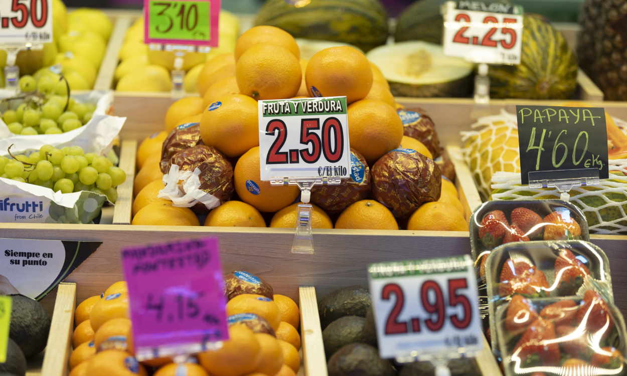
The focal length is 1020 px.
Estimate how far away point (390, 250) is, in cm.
120.7
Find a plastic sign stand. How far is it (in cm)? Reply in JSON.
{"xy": [303, 150], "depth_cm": 117.1}
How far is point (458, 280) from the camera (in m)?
1.003
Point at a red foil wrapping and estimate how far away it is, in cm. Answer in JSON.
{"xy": [406, 181], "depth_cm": 121.1}
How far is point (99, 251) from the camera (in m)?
1.201
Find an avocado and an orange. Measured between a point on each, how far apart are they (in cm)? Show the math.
Avocado: at (29, 325), depth ≈ 112.0 cm
Orange: at (165, 215), depth ≈ 121.6 cm
Gap in the image plane ≈ 18.0 cm
Depth gap = 121.6 - 112.0 = 9.6 cm
Total distance = √(gap in the image plane² + depth gap²) = √(18.0² + 9.6²) = 20.4 cm
